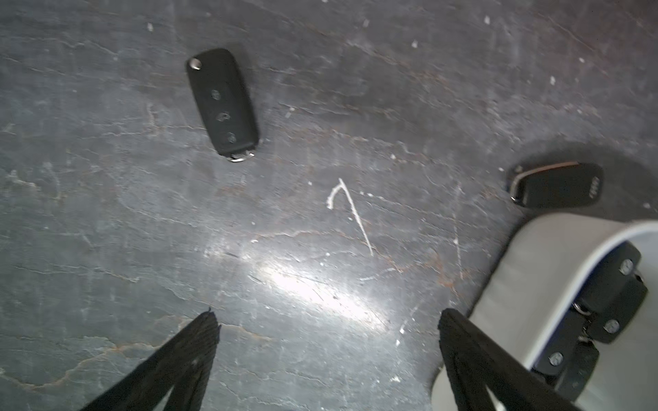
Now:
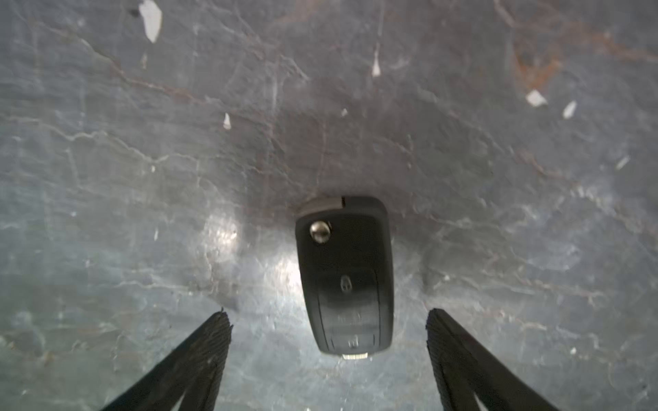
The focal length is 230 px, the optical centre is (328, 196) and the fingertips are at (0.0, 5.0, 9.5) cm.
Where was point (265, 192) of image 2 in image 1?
[175, 65]
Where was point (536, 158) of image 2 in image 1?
[317, 27]
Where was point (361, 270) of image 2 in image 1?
[224, 87]
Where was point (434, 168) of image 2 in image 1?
[263, 39]
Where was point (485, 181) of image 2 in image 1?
[294, 43]
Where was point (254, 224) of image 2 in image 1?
[172, 85]
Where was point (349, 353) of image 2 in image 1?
[234, 151]
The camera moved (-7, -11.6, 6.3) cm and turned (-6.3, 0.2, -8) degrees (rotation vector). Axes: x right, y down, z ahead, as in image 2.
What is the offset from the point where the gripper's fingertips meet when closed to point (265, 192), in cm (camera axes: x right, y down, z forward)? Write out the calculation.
Same point in image 1: (175, 65)
Lens distortion: small, but non-square pixels can throw off triangulation
Depth ≈ 8.8 cm
Right of the camera = (x − centre x) × depth / focal length = (265 − 328) × 8.8 / 230 = -2.4 cm
Down from the camera = (y − centre y) × depth / focal length = (192 − 196) × 8.8 / 230 = -0.2 cm
From the fingertips = (right, down, depth) − fingertips = (-2.4, -0.2, 8.8) − (0.0, 5.0, 9.5) = (-2.4, -5.2, -0.7) cm
Between the fingers? no
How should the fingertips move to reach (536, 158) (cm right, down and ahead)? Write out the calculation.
Same point in image 1: (317, 27)
Lens distortion: small
Without the rotation = (317, 27) rotated by (6.3, -0.2, 8) degrees = (343, -15)
Shift in x = 343 − 536 = -193 px
Pixels from centre = 343 − 328 = 15 px
Depth = (focal length × move right − pixels from centre × move ahead) / shift = (230 × (-7) − 15 × 6.3) / (-193) = (-1610 − 94.5) / (-193) = -1704.5 / (-193) = 8.8 cm
Right of the camera = (x − centre x) × depth / focal length = (536 − 328) × 8.8 / 230 = 8.0 cm
Down from the camera = (y − centre y) × depth / focal length = (158 − 196) × 8.8 / 230 = -1.5 cm
From the fingertips = (right, down, depth) − fingertips = (8.0, -1.5, 8.8) − (0.0, 5.0, 9.5) = (8.0, -6.5, -0.7) cm
Between the fingers? no
